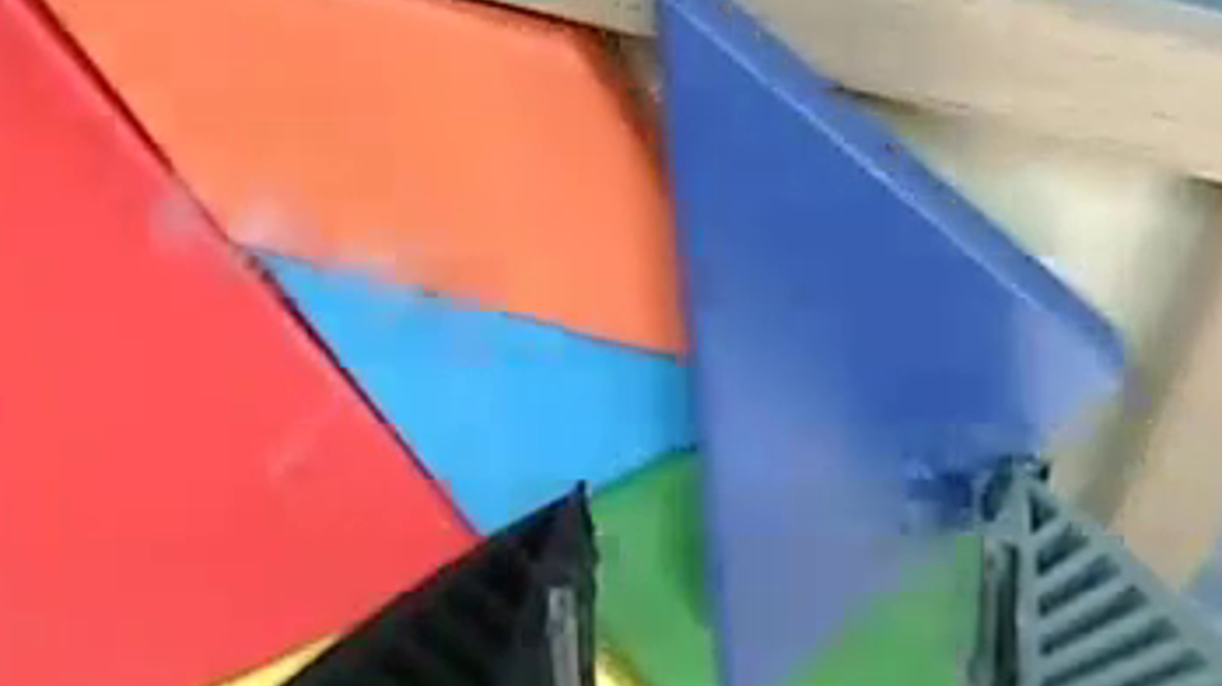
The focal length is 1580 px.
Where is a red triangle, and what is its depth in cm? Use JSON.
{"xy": [204, 505], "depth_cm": 14.7}
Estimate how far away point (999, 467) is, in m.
0.128
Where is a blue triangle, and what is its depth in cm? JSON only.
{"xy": [891, 348], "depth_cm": 12.4}
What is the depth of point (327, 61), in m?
0.124
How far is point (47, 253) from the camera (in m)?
0.135
